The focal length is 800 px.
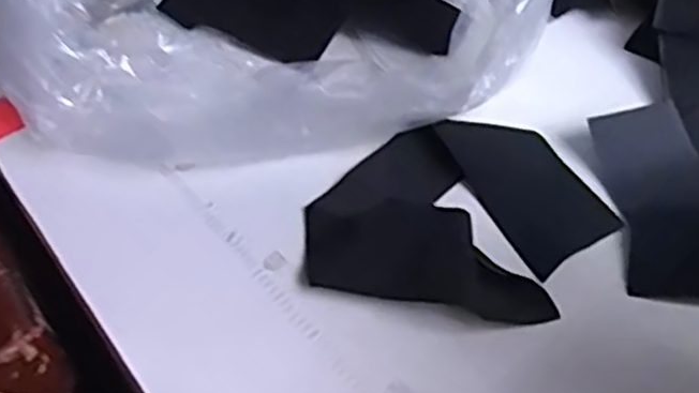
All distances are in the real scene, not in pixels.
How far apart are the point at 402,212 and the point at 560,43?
20.0 centimetres

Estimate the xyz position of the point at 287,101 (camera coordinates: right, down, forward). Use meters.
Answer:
(-0.036, -0.057, 0.471)

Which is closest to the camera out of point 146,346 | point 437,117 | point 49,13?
point 146,346

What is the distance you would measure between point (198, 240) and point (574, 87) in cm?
24.1

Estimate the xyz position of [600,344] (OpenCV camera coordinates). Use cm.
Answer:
(11.2, 6.5, 35.5)

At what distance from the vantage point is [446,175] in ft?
1.444

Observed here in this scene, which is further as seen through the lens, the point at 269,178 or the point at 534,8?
the point at 269,178

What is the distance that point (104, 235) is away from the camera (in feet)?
1.478

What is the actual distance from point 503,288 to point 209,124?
0.695 ft

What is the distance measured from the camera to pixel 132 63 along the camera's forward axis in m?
0.491

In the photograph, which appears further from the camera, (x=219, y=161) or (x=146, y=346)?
(x=219, y=161)

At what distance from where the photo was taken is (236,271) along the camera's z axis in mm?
421

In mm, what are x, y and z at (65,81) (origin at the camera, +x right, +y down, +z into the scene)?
(-164, -67, 472)

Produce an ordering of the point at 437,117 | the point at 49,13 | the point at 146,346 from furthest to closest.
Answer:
the point at 49,13
the point at 437,117
the point at 146,346

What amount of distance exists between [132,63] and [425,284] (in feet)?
0.784

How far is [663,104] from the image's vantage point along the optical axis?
43.5cm

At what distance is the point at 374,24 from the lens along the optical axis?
24.20 inches

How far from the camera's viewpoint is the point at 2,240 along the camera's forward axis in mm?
474

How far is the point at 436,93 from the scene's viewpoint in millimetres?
445

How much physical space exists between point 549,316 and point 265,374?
0.134m

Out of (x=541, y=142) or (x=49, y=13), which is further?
(x=49, y=13)

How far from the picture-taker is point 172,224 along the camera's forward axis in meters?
0.443

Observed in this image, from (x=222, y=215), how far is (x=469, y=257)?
0.486 feet
